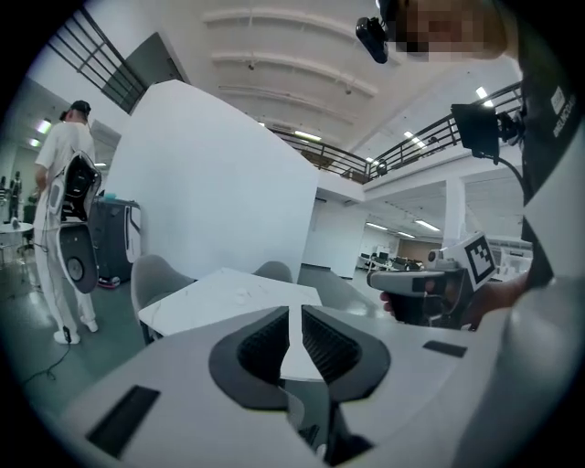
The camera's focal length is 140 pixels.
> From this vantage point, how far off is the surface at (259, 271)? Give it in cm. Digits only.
120.8
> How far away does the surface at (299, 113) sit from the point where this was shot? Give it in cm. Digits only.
441.8
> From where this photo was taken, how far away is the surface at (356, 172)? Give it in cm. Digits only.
360.9
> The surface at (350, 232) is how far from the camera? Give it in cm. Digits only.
457.1
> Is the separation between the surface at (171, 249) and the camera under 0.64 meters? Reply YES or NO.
NO
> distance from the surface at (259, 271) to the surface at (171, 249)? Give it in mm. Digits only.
1444
